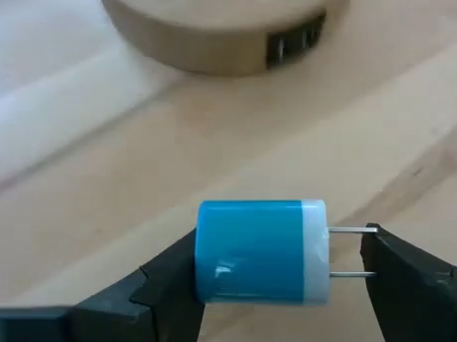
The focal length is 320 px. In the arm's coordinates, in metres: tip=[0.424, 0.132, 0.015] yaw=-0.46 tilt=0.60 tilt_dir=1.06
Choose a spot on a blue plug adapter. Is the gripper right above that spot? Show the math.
Blue plug adapter: at (259, 248)
Spot straight below the gripper: (287, 239)
Error right in the picture ≈ -0.011 m
Error up in the picture ≈ -0.004 m
Picture right, in the arm's axes = (cos(yaw), sin(yaw)) = (cos(-0.46), sin(-0.46)) = (0.896, -0.444)
Picture up, in the arm's axes = (-sin(yaw), cos(yaw)) = (0.444, 0.896)
Move = error right × picture right + error up × picture up = -0.011 × (0.896, -0.444) + (-0.004) × (0.444, 0.896) = (-0.012, 0.001) m
Goal = tip + move = (0.424, 0.132) + (-0.012, 0.001) = (0.412, 0.133) m
Distance to move = √((-0.012)² + 0.001²) = 0.012 m
Lined up (within 0.02 m)? 0.012 < 0.02, so yes
